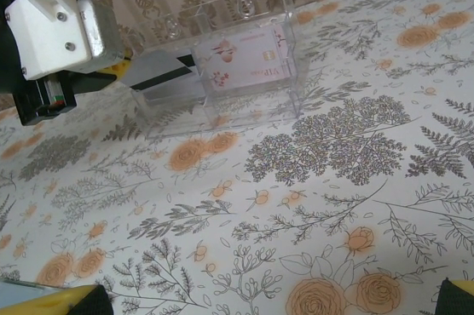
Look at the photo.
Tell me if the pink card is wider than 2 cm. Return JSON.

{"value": true}

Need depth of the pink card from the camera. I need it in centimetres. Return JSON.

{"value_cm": 34.3}

